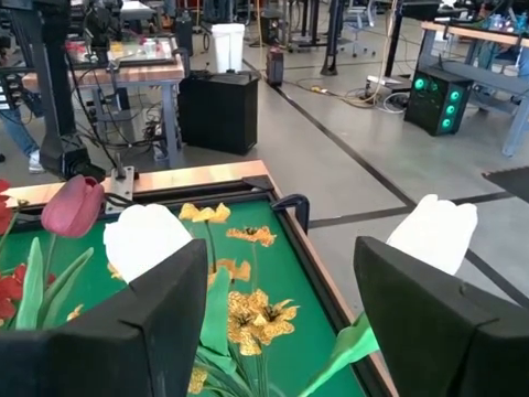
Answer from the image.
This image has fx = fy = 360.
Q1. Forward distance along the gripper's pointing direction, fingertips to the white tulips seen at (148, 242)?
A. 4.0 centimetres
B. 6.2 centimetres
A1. A

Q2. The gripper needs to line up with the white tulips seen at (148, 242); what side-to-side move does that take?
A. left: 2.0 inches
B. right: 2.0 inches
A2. A

